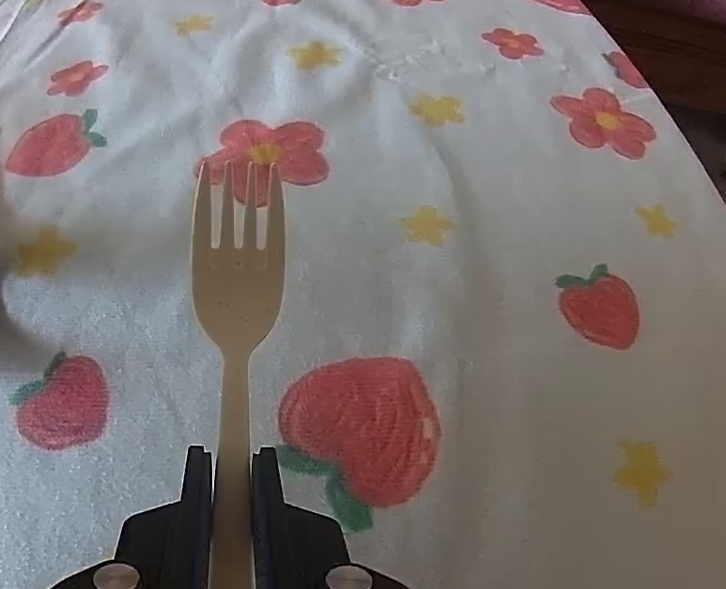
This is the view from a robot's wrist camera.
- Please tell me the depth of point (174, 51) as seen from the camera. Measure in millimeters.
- about 291 millimeters
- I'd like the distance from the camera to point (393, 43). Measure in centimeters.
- about 29.6 centimeters
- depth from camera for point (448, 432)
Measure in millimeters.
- about 171 millimeters
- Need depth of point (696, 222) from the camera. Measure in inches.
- about 9.1 inches
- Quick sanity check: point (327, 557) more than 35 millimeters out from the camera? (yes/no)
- yes
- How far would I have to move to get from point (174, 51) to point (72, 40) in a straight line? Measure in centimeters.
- about 8.0 centimeters
